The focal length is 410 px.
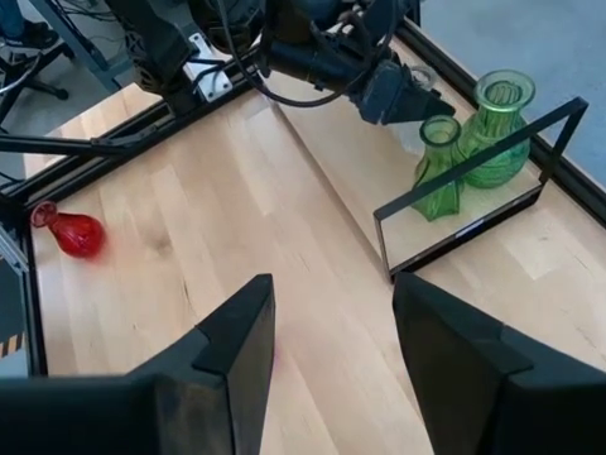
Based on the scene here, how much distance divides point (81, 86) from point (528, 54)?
7.472 ft

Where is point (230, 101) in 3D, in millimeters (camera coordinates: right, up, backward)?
(-129, 222, -716)

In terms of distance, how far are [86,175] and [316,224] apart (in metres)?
0.43

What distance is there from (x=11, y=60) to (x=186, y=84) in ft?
7.94

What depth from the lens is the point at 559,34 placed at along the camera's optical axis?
1671 millimetres

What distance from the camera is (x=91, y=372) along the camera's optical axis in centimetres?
55.1

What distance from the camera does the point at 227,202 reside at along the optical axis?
24.40 inches

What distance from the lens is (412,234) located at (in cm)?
48.2

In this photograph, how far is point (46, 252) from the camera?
2.197ft

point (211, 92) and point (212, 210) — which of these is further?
point (211, 92)

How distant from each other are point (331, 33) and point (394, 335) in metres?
0.33

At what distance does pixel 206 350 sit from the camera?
6.6 cm

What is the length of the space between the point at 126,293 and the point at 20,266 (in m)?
0.22

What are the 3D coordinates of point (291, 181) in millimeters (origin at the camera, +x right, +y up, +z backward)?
(-19, 69, -609)

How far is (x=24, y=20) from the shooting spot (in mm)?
2091

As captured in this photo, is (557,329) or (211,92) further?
(211,92)

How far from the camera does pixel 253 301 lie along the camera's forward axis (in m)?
0.09

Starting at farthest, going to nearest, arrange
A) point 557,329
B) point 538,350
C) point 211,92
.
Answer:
1. point 211,92
2. point 557,329
3. point 538,350

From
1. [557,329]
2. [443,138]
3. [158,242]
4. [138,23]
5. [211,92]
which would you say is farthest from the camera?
[211,92]

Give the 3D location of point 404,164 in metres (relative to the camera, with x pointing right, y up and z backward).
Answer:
(0.129, 0.080, -0.527)

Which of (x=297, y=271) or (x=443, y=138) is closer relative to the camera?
(x=443, y=138)

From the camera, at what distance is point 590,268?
0.46 meters

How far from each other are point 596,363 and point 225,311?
18.67 inches
